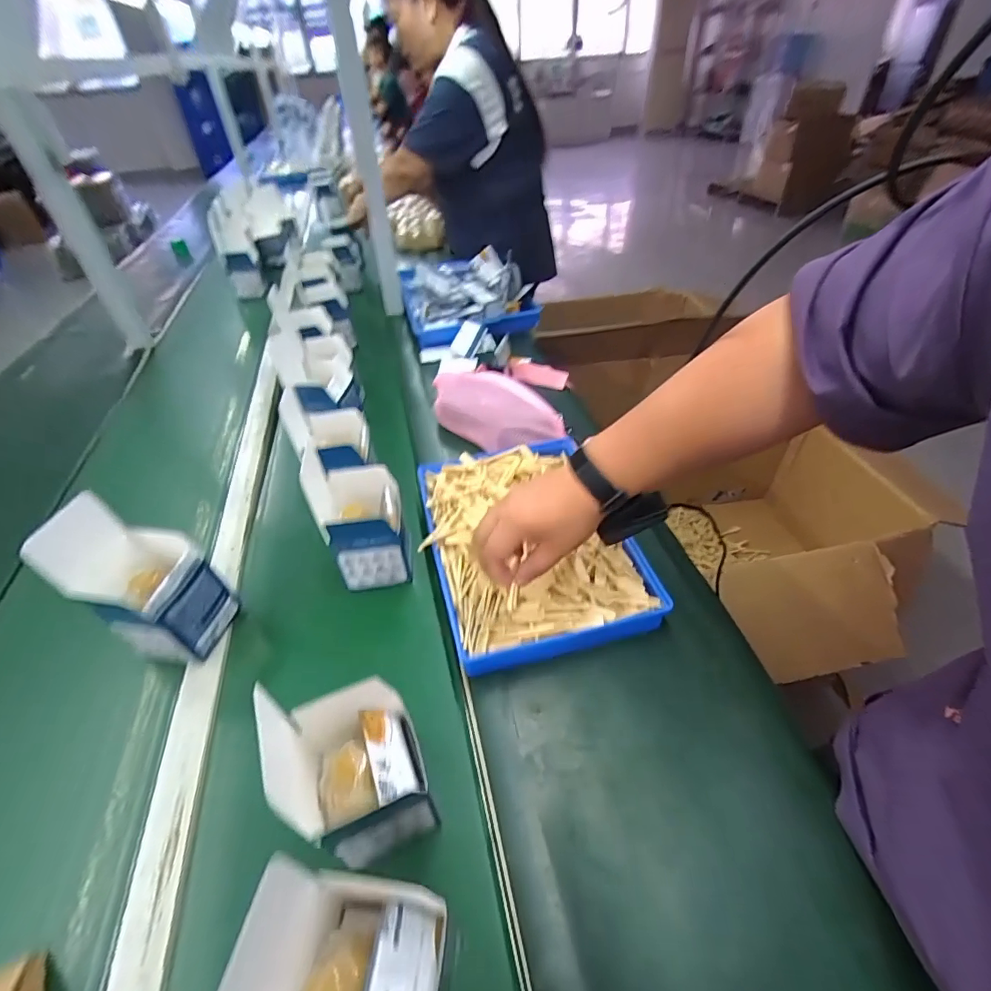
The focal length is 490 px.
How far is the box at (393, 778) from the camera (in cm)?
38.1
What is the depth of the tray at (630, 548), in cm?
61.4
